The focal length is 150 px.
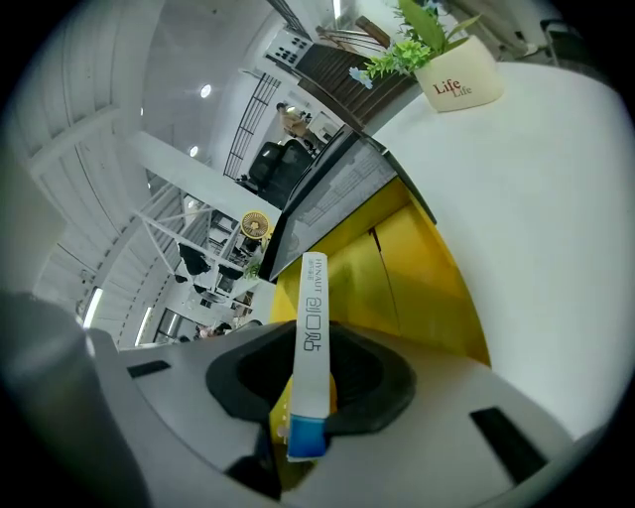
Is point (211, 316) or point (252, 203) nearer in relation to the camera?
point (252, 203)

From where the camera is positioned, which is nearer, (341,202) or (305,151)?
(341,202)

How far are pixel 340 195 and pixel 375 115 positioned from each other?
285.2 cm

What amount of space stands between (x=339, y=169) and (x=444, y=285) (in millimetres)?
176

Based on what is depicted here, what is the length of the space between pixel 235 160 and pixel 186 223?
5.646 metres

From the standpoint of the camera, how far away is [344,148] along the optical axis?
18.9 centimetres

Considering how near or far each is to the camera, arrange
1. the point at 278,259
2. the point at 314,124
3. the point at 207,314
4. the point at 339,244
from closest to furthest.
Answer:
the point at 339,244, the point at 278,259, the point at 314,124, the point at 207,314

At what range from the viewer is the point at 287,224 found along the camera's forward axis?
26.6 cm

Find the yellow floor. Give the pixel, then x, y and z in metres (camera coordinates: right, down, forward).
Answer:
(397, 269), at (0.068, 0.015, 0.115)

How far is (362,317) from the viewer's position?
0.121m

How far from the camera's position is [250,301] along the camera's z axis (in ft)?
13.603

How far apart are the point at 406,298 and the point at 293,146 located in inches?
46.37

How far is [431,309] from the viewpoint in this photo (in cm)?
8.1

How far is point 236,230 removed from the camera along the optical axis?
1476mm

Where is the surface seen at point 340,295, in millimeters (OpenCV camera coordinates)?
(27, 47, 154)

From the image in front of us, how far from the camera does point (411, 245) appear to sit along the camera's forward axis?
0.113 meters

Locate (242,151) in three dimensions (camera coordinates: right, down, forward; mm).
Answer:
(-3243, -4438, 5596)

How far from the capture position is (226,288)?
5.247 metres

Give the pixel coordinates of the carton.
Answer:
(313,318)
